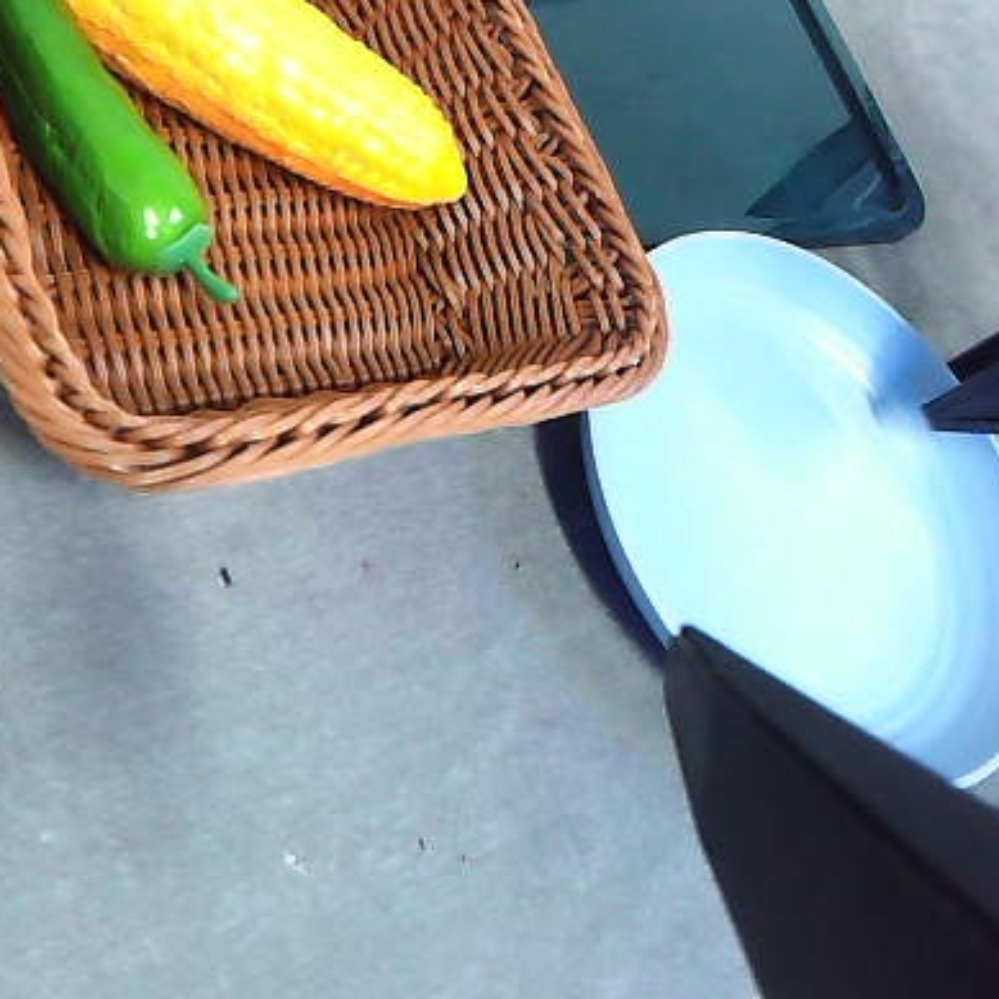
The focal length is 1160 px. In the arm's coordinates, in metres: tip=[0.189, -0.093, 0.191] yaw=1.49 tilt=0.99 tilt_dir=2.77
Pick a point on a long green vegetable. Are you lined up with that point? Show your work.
Long green vegetable: at (73, 78)
Spot straight below the gripper: (26, 916)
Offset right in the image ≈ -0.026 m (as if seen from straight overhead; perspective puts the point's pixel right of the landing spot)
Offset up in the image ≈ 0.195 m
Image right, in the arm's axes = (cos(yaw), sin(yaw)) = (cos(1.49), sin(1.49)) = (0.081, 0.997)
Image up, in the arm's axes = (-sin(yaw), cos(yaw)) = (-0.997, 0.081)
Move = offset right · image right + offset up · image up = -0.026 · (0.081, 0.997) + 0.195 · (-0.997, 0.081) = (-0.197, -0.010) m
Goal = tip + move = (0.189, -0.093) + (-0.197, -0.010) = (-0.008, -0.103) m
Length of the move = √((-0.197)² + (-0.010)²) = 0.197 m
Lined up (within 0.02 m)? 0.197 ≥ 0.02, so no
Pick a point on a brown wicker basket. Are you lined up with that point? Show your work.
Brown wicker basket: at (263, 440)
Spot straight below the gripper: (26, 916)
Offset right in the image ≈ 0.028 m
Offset up in the image ≈ 0.091 m
Image right, in the arm's axes = (cos(yaw), sin(yaw)) = (cos(1.49), sin(1.49)) = (0.081, 0.997)
Image up, in the arm's axes = (-sin(yaw), cos(yaw)) = (-0.997, 0.081)
Move = offset right · image right + offset up · image up = 0.028 · (0.081, 0.997) + 0.091 · (-0.997, 0.081) = (-0.088, 0.035) m
Goal = tip + move = (0.189, -0.093) + (-0.088, 0.035) = (0.101, -0.058) m
Length of the move = √((-0.088)² + 0.035²) = 0.095 m
Lined up (within 0.02 m)? 0.095 ≥ 0.02, so no
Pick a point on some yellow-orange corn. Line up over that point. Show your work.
Yellow-orange corn: at (255, 50)
Spot straight below the gripper: (26, 916)
Offset right in the image ≈ 0.022 m
Offset up in the image ≈ 0.215 m
Image right, in the arm's axes = (cos(yaw), sin(yaw)) = (cos(1.49), sin(1.49)) = (0.081, 0.997)
Image up, in the arm's axes = (-sin(yaw), cos(yaw)) = (-0.997, 0.081)
Move = offset right · image right + offset up · image up = 0.022 · (0.081, 0.997) + 0.215 · (-0.997, 0.081) = (-0.213, 0.039) m
Goal = tip + move = (0.189, -0.093) + (-0.213, 0.039) = (-0.024, -0.054) m
Length of the move = √((-0.213)² + 0.039²) = 0.217 m
Lined up before moving (within 0.02 m)? 0.217 ≥ 0.02, so no
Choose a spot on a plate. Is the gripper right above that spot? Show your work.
Plate: at (802, 489)
Spot straight below the gripper: (26, 916)
Offset right in the image ≈ 0.256 m
Offset up in the image ≈ 0.154 m
Image right, in the arm's axes = (cos(yaw), sin(yaw)) = (cos(1.49), sin(1.49)) = (0.081, 0.997)
Image up, in the arm's axes = (-sin(yaw), cos(yaw)) = (-0.997, 0.081)
Move = offset right · image right + offset up · image up = 0.256 · (0.081, 0.997) + 0.154 · (-0.997, 0.081) = (-0.133, 0.268) m
Goal = tip + move = (0.189, -0.093) + (-0.133, 0.268) = (0.056, 0.175) m
Length of the move = √((-0.133)² + 0.268²) = 0.299 m
Lined up (within 0.02 m)? 0.299 ≥ 0.02, so no
